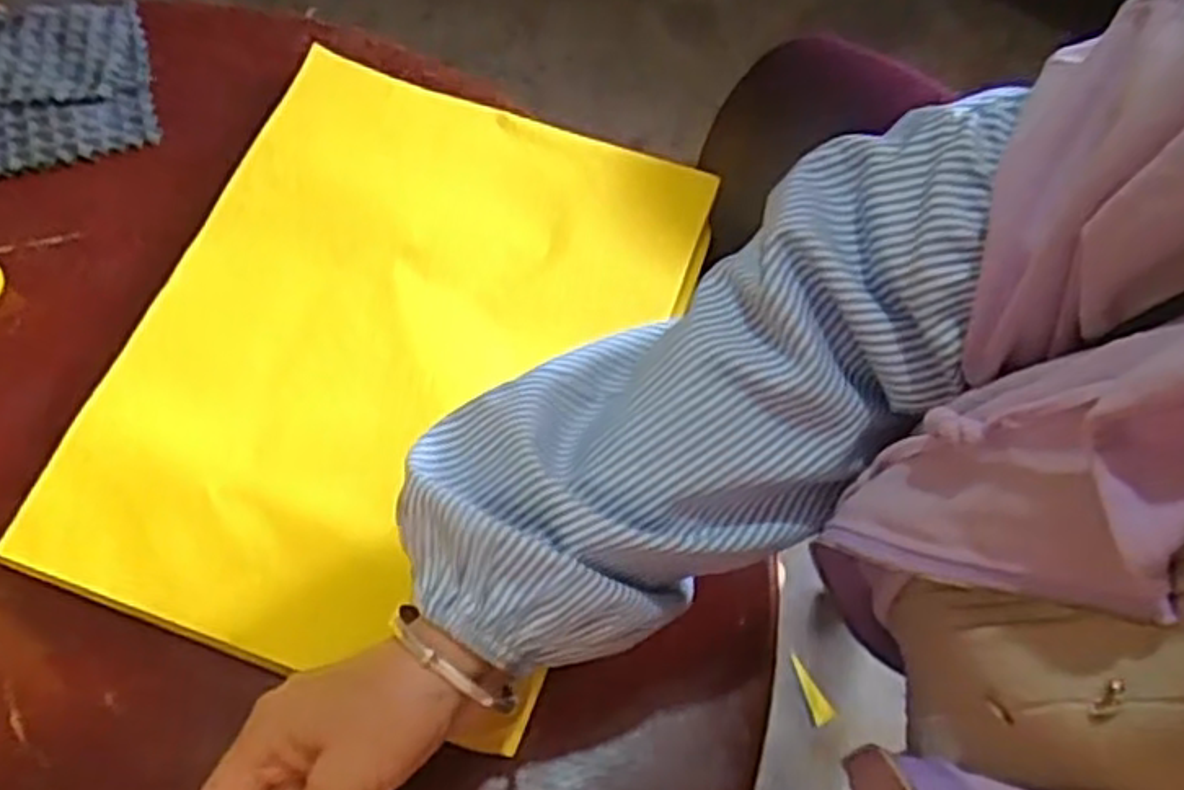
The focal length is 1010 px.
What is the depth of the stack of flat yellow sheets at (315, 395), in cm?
54.8
